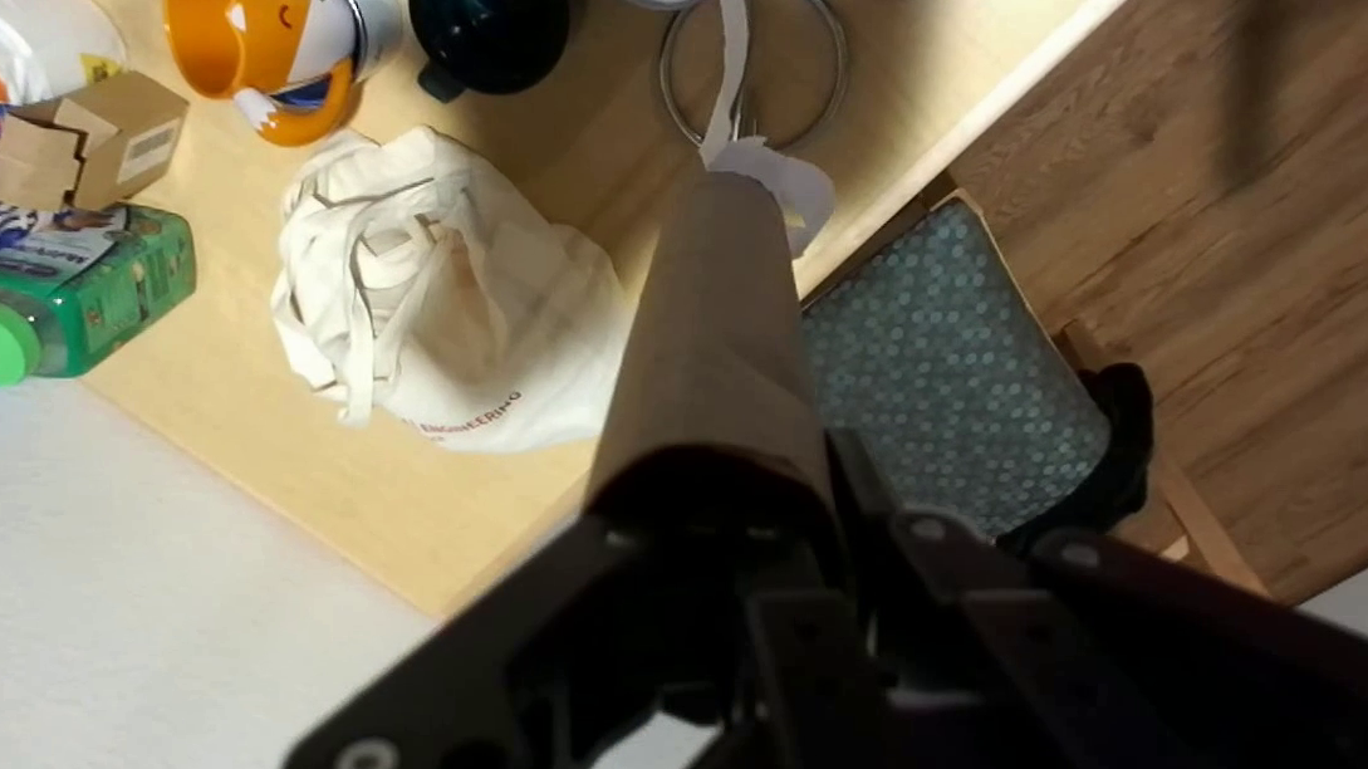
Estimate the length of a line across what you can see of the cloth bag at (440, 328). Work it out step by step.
Physical size ≈ 20.9 cm
Endpoints: (416, 430), (482, 158)
Apparent size = √((482 − 416)² + (430 − 158)²) = 280 px
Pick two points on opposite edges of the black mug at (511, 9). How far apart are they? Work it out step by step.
Physical size ≈ 10.2 cm
Endpoints: (409, 20), (569, 4)
Apparent size = √((569 − 409)² + (20 − 4)²) = 161 px
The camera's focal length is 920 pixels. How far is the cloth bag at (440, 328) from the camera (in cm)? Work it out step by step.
Depth = focal length × physical size ÷ apparent size = 920 × 20.9 ÷ 280 = 68.7 cm
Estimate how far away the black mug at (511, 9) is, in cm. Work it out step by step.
Depth = focal length × physical size ÷ apparent size = 920 × 10.2 ÷ 161 = 58.3 cm
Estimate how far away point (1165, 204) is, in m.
1.41
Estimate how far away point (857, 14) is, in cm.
62.3
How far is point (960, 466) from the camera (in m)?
1.13
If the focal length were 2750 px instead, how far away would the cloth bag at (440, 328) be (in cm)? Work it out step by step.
Depth = focal length × physical size ÷ apparent size = 2750 × 20.9 ÷ 280 = 205.3 cm
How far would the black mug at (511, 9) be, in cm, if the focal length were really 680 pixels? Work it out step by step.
Depth = focal length × physical size ÷ apparent size = 680 × 10.2 ÷ 161 = 43.1 cm
